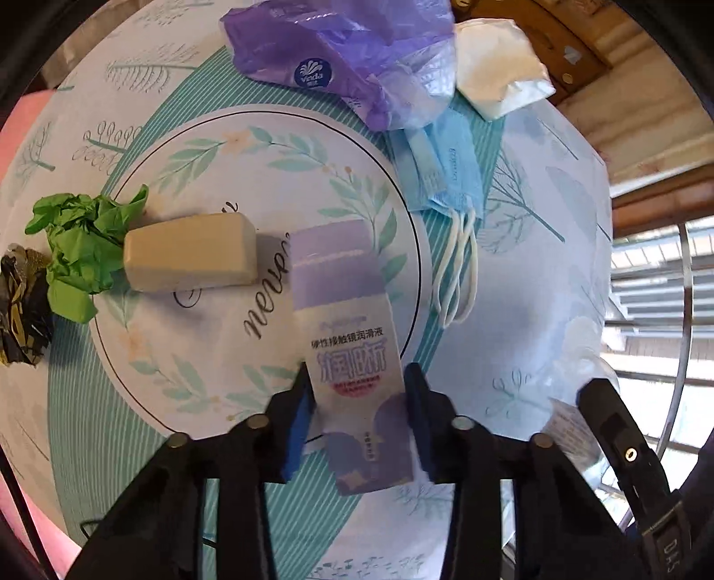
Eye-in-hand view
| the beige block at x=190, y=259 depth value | 0.090 m |
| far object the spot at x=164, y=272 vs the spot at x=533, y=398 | the spot at x=533, y=398 |
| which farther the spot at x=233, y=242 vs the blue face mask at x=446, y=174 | the blue face mask at x=446, y=174 |
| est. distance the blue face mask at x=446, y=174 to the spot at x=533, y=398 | 0.159 m |
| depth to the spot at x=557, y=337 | 0.160 m |
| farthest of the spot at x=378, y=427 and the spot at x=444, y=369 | the spot at x=444, y=369 |
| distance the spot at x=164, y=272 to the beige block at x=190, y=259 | 0.012 m |
